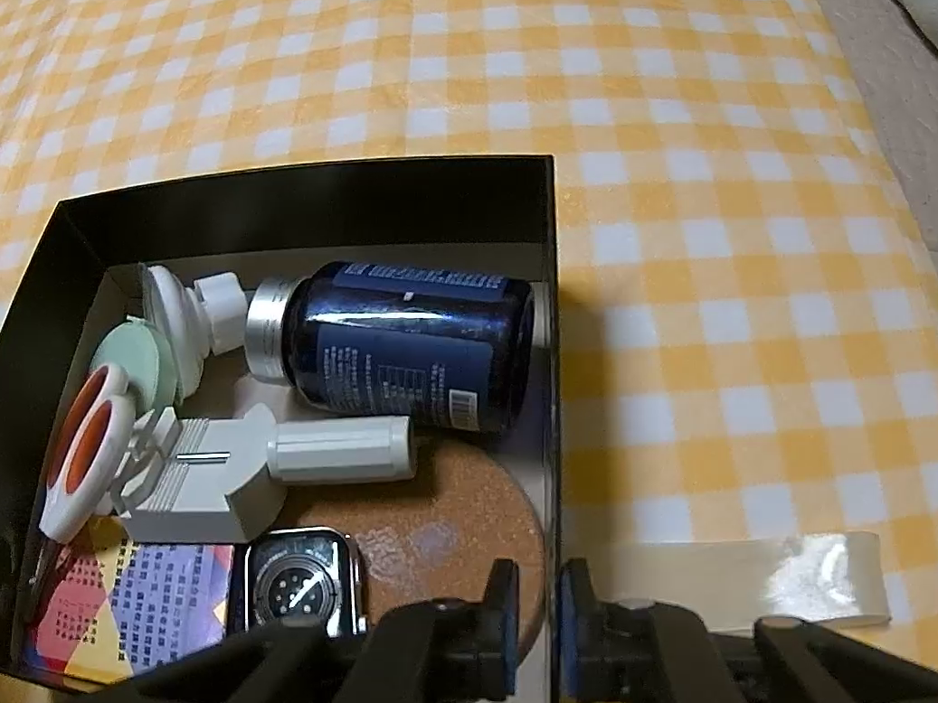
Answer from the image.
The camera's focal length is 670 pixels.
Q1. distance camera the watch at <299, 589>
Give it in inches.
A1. approx. 7.5 inches

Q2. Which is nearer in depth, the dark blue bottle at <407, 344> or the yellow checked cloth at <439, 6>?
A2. the dark blue bottle

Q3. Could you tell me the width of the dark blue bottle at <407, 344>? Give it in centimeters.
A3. approx. 4.7 centimeters

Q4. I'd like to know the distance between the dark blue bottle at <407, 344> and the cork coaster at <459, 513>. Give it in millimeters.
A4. approx. 57 millimeters

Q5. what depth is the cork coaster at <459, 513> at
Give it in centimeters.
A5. approx. 21.4 centimeters

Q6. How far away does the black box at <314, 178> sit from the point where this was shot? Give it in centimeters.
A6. approx. 21.3 centimeters

